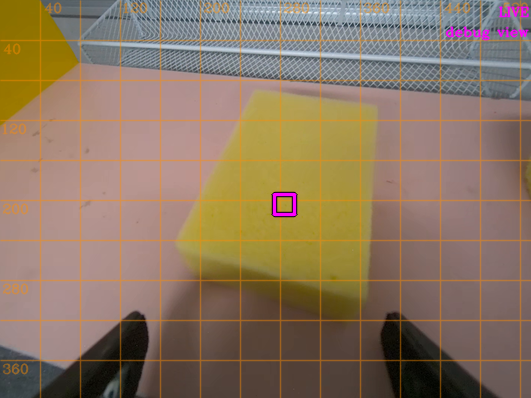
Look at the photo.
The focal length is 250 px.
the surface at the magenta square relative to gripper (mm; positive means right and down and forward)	5, -35, 22
